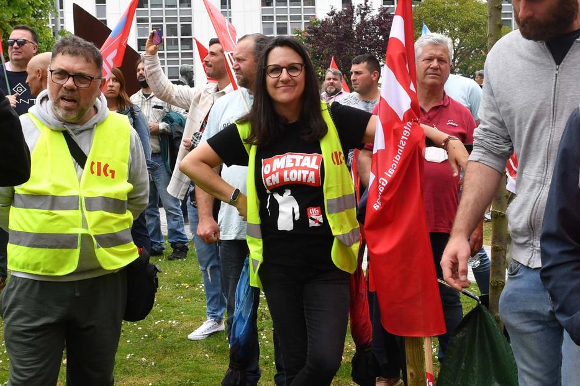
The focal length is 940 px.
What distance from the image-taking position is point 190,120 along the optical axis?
8447 mm

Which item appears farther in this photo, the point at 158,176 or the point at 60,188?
the point at 158,176

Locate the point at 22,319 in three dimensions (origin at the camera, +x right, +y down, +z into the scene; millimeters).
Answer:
(-1353, 644, 4768)

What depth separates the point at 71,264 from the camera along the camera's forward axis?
15.5ft

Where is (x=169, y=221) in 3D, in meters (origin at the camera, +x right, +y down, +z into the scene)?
(-1.71, 0.41, 13.39)

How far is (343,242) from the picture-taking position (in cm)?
485

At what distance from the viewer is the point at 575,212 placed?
3101 mm

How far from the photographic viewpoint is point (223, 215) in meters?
6.80

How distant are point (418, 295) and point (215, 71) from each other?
4.44 meters

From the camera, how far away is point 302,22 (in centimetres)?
7342

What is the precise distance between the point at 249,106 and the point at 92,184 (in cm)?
208

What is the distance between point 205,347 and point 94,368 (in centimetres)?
348

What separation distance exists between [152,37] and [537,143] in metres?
6.74

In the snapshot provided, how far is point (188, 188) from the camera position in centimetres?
754

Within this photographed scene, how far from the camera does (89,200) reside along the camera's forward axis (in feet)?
15.8

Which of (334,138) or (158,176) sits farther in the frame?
(158,176)

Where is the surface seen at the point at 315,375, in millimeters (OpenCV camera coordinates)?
(132, 933, 4753)

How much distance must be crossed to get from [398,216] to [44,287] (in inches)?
71.5

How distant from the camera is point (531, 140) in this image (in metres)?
3.85

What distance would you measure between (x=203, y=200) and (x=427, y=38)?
6.85 ft
